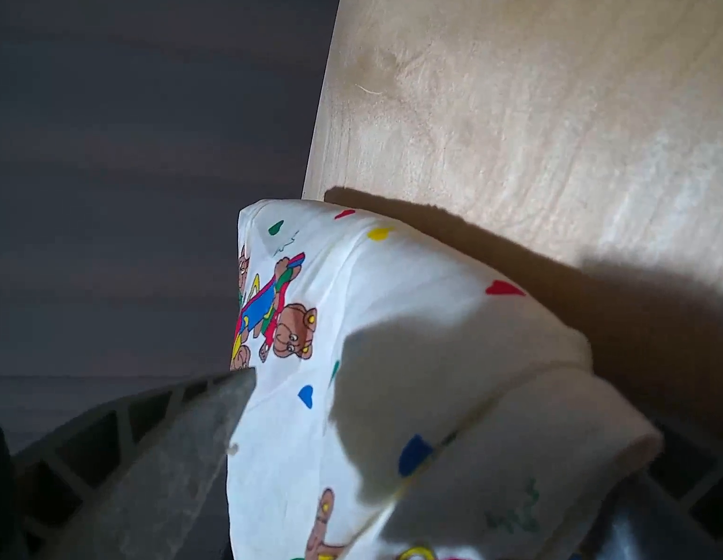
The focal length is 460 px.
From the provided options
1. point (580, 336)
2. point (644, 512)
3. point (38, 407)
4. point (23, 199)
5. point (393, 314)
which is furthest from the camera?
point (38, 407)

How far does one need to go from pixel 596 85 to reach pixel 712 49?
1.11 inches

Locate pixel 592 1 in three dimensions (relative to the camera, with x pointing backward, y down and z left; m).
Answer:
(-0.096, -0.066, -0.055)

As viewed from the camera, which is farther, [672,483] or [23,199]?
[23,199]

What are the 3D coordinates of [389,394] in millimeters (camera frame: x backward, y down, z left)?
(-99, 25, -6)

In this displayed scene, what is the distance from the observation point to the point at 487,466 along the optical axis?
0.077m

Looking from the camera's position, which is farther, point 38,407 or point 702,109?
point 38,407

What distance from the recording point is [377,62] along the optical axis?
209mm

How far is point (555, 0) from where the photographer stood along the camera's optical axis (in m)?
0.106

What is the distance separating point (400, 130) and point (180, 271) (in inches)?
31.85

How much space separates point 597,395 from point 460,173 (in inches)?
3.63

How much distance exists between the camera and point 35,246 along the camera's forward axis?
79.0cm

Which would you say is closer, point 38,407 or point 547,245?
point 547,245

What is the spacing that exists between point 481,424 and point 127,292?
947 mm

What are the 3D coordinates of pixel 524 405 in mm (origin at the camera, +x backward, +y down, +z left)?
(-77, 22, -28)

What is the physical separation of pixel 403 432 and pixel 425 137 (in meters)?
0.113

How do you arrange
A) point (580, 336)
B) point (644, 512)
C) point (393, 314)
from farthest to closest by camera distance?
point (393, 314) → point (580, 336) → point (644, 512)

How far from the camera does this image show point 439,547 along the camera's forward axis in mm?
79

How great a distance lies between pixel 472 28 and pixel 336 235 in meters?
0.083

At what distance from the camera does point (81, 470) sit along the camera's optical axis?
74 mm

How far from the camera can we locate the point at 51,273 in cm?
82.6

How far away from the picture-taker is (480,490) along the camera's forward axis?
76mm

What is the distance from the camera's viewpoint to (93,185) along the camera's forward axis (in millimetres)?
766
